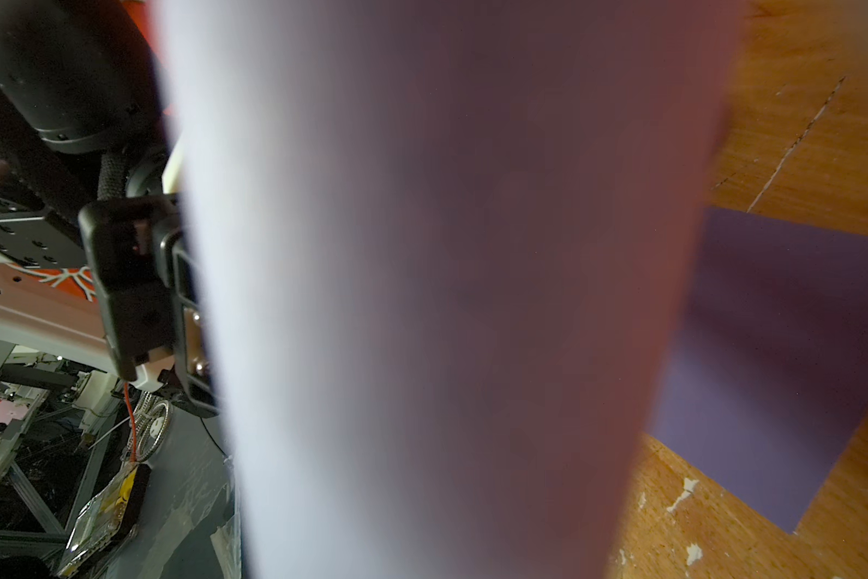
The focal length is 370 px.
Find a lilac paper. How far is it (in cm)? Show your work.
Pixel: (810, 304)
Endpoints: (753, 507), (831, 230)
Span in the image = √((831 − 753)² + (507 − 230)²) = 288 px
Physical span ≈ 14.8 cm
Distance from the camera = focal length × physical span / span in the image = 370 × 14.8 / 288 = 19.0 cm
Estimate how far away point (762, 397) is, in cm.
19.3
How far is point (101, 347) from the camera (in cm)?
35.5
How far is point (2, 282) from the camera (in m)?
0.32
